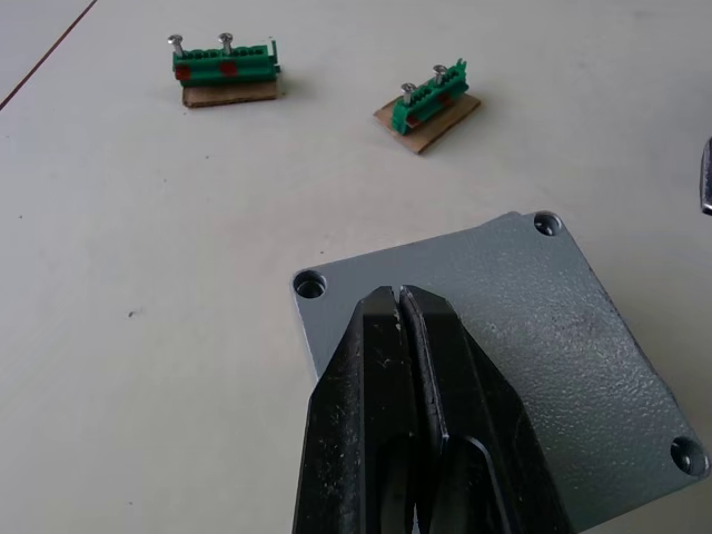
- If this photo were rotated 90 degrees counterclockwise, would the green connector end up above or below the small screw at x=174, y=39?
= above
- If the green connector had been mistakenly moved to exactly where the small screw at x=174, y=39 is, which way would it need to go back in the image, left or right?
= right
